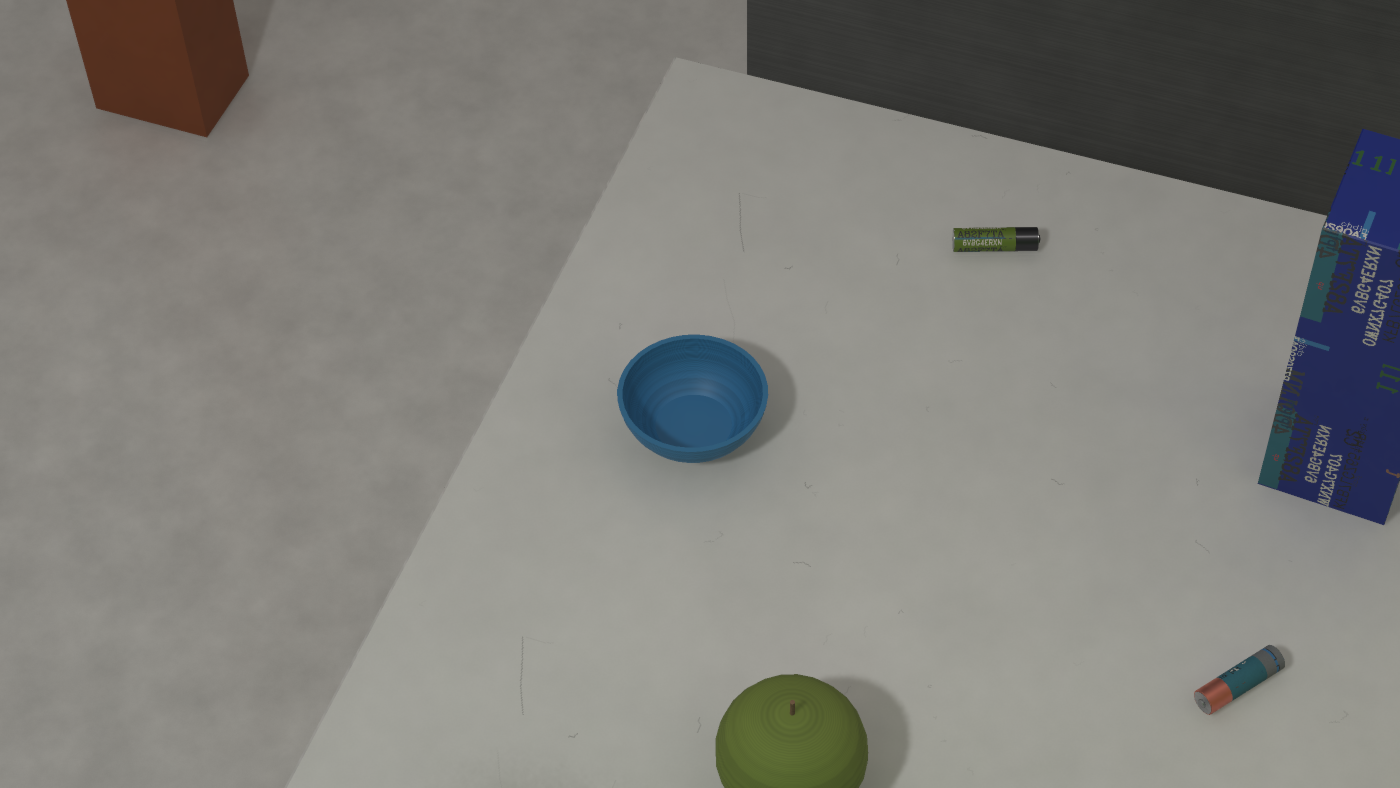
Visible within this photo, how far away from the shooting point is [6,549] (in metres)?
2.361

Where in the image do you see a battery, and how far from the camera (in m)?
[995,239], 1.514 m

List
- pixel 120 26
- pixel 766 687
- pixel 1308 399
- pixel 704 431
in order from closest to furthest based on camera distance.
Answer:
pixel 766 687 → pixel 1308 399 → pixel 704 431 → pixel 120 26

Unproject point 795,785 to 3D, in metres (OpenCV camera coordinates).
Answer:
(0.046, 0.188, 1.235)

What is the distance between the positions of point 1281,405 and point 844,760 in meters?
0.315

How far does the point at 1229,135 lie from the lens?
1.747m

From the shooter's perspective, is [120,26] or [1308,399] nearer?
[1308,399]

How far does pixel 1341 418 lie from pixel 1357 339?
0.206 ft

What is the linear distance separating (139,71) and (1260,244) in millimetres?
1462

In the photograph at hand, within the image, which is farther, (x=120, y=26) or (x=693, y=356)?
(x=120, y=26)

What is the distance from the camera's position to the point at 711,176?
5.143 feet

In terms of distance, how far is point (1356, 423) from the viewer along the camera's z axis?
1.343m

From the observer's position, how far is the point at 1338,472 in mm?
1377

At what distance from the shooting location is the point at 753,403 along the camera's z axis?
1.433 meters

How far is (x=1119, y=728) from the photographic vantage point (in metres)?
1.317

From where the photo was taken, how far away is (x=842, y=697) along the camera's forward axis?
1.264 m

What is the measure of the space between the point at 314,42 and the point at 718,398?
144.8cm

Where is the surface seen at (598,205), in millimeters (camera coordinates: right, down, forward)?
(-61, -114, 1554)
